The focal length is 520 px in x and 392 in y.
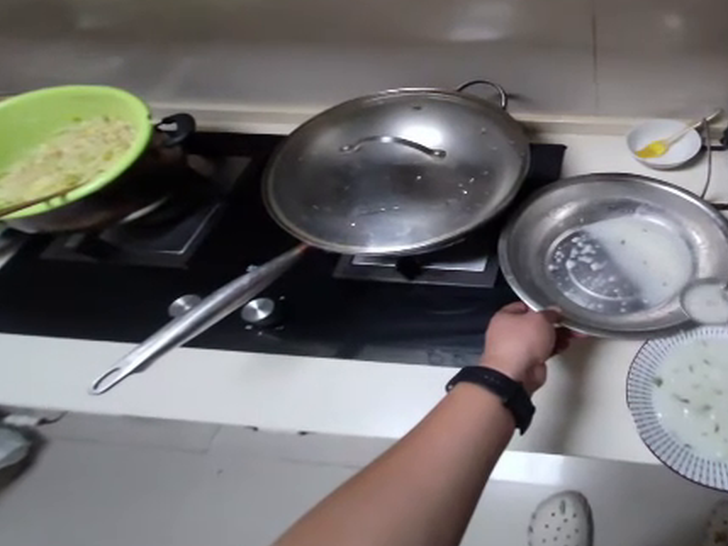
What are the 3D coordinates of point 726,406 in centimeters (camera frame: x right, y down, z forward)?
(36.0, 19.4, 49.7)

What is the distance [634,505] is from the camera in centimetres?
120.9

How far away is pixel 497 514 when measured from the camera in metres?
1.40

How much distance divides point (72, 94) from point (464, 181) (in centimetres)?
57.4

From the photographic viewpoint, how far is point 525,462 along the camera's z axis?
1.40 metres

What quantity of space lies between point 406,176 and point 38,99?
0.52 m

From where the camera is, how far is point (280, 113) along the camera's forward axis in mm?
1088

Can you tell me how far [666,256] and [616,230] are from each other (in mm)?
84

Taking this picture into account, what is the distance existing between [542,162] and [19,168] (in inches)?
28.50

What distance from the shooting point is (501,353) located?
47.1 centimetres

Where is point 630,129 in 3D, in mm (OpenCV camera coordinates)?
(373, -269, 675)

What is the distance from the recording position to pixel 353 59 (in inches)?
37.24

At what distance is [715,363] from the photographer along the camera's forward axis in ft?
1.70

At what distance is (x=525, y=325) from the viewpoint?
49.9 cm

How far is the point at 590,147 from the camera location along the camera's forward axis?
0.74 m

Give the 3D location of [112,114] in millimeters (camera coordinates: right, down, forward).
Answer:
(-336, -305, 889)
